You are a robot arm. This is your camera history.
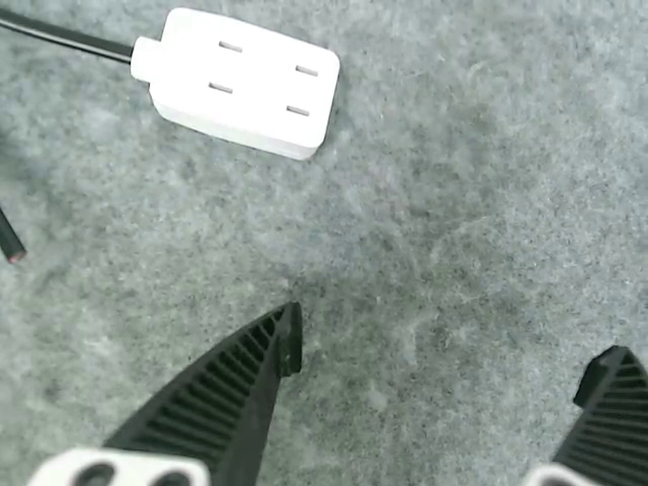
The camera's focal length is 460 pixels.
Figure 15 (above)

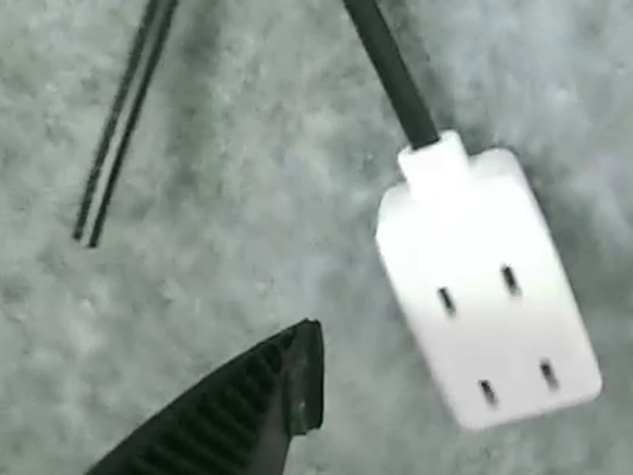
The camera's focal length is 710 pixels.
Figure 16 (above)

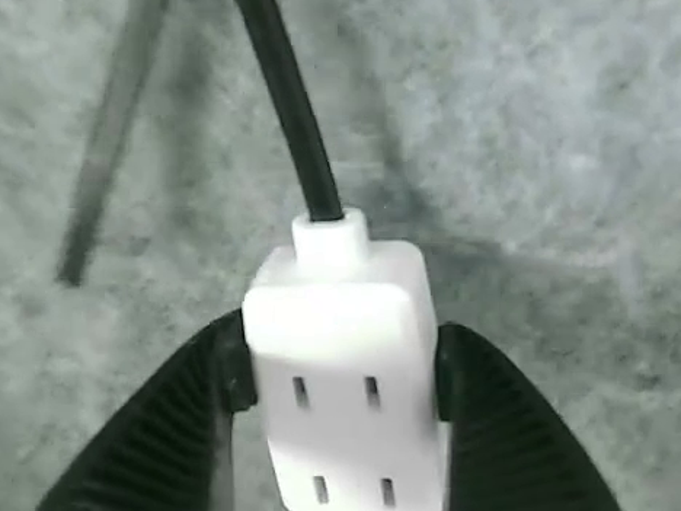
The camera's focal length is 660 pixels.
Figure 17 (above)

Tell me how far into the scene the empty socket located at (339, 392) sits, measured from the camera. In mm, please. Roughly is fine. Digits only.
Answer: 115
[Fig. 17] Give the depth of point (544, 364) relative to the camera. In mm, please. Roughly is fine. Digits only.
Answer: 148
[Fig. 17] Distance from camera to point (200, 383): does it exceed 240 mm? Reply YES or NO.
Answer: NO
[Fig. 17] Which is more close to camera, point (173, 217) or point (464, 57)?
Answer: point (464, 57)
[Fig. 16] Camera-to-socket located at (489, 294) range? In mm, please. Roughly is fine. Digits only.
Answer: 134
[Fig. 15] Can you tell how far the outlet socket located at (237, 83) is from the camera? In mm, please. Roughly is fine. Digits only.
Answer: 131
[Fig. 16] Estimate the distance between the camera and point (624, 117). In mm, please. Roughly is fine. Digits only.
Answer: 136
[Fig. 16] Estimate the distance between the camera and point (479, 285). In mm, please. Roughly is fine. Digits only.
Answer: 134
